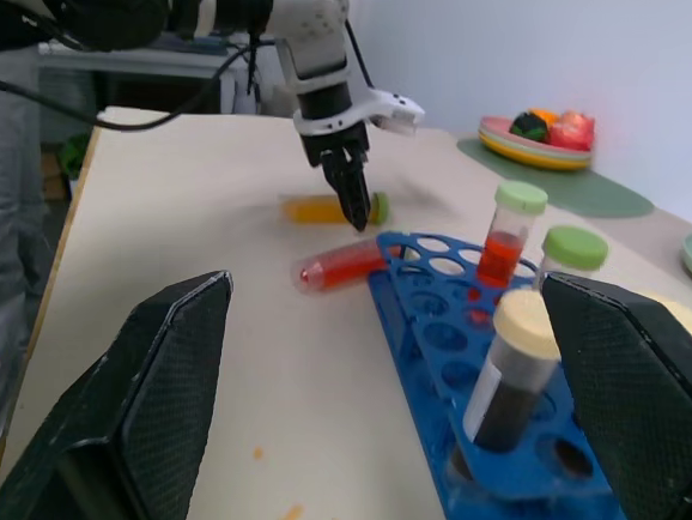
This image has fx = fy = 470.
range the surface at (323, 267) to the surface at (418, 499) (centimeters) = 18.8
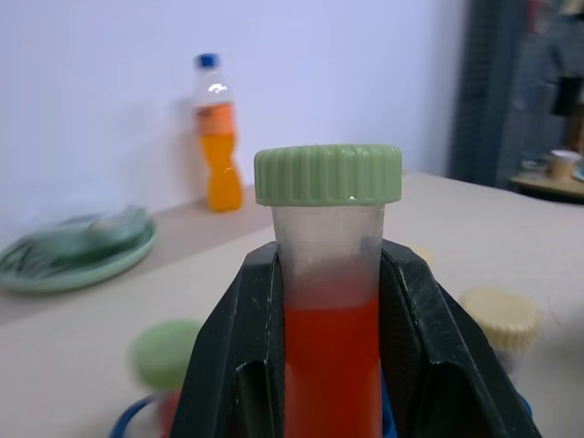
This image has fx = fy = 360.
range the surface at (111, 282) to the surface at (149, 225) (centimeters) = 11.0
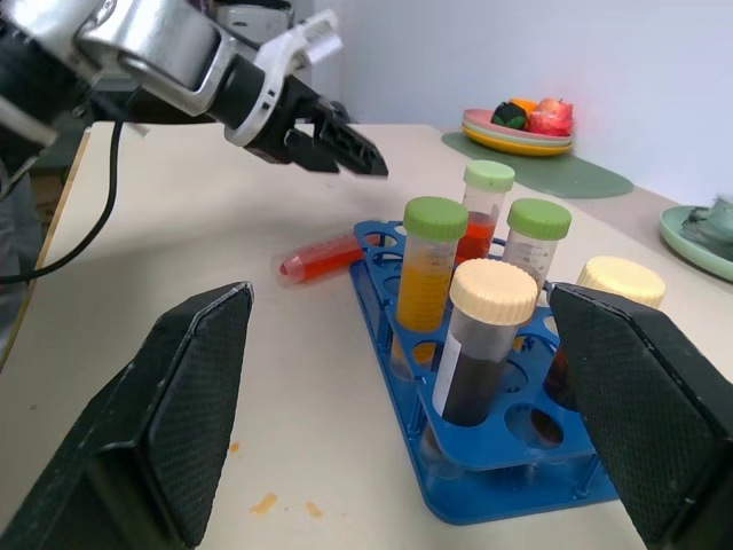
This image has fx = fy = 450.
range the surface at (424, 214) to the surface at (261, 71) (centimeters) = 16.7
